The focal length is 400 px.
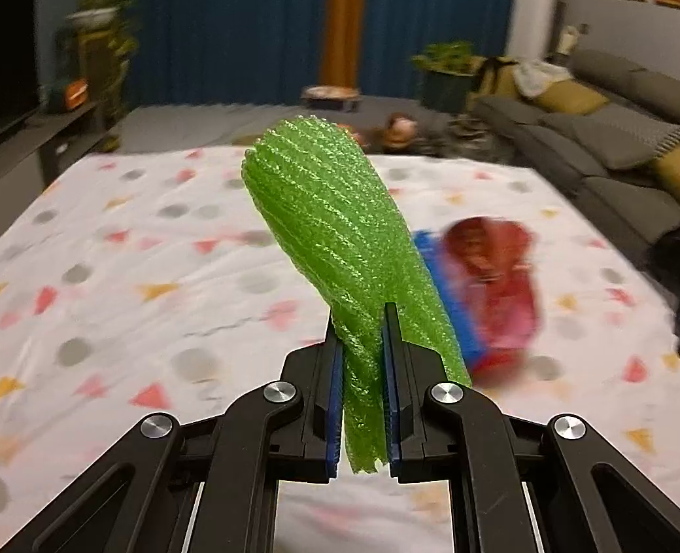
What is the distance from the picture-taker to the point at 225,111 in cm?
281.3

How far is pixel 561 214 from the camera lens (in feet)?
1.632

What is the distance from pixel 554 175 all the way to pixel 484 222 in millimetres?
1602

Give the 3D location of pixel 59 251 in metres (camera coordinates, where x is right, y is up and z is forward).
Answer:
(-0.297, 0.014, 0.346)

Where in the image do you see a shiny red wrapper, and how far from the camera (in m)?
(495, 281), 0.283 m

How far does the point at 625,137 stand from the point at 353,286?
207.7 centimetres

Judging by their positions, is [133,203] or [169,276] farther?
[133,203]

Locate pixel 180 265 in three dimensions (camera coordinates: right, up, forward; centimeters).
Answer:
(-14.9, 0.7, 35.4)

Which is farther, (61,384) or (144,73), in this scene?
(144,73)

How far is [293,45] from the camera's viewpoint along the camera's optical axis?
2.719 meters

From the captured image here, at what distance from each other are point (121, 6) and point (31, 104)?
0.797 metres

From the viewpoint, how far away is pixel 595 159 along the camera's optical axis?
4.931ft

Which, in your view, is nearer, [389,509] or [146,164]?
[389,509]

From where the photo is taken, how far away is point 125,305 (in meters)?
0.304

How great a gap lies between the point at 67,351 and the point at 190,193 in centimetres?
26.7

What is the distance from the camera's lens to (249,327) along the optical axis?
0.995 feet

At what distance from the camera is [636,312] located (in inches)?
13.22

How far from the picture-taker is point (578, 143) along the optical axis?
162.1 cm
